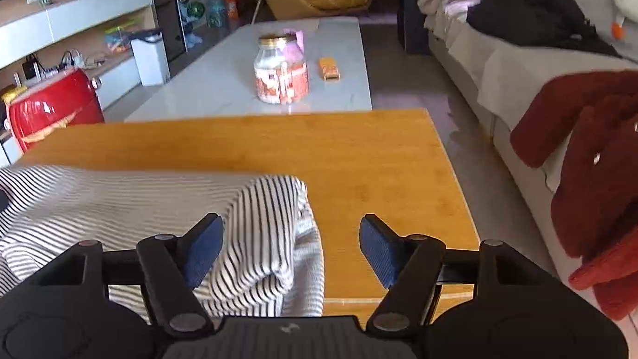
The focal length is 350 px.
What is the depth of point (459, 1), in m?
1.623
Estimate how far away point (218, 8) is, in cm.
395.7
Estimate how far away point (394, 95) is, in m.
1.727
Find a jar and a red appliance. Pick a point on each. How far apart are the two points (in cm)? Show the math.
Jar: at (281, 77), depth ≈ 73.6 cm
Red appliance: at (63, 100), depth ≈ 68.9 cm
Difference in the image plane ≈ 52.1 cm
Depth difference = 73.6 - 68.9 = 4.7 cm
Straight-line distance = √(difference in the image plane² + depth difference²) = √(52.1² + 4.7²) = 52.3 cm
